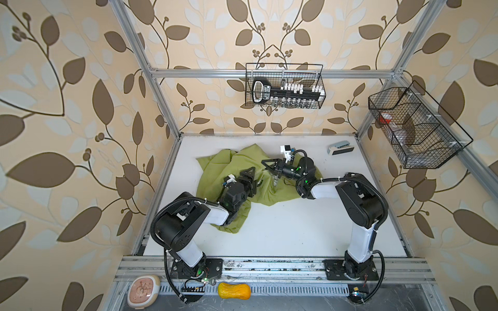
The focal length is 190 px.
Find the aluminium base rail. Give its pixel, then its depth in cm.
(161, 268), 76.8 cm
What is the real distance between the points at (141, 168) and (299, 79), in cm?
88.4
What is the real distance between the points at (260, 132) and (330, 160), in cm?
46.8
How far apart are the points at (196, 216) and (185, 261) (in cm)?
23.5
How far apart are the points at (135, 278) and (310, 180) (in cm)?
75.6
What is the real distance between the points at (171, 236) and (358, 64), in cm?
104.1
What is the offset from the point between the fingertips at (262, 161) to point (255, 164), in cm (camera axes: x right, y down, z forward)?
-3.0, 1.4, 1.6
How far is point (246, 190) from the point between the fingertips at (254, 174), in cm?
12.5
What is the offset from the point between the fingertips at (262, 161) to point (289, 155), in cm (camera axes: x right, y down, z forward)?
12.4, -2.7, 0.3
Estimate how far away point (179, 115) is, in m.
1.15
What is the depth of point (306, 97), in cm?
85.9
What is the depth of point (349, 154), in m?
1.13
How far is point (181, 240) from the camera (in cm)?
45.4
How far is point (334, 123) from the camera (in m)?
1.20
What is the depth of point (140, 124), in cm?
91.0
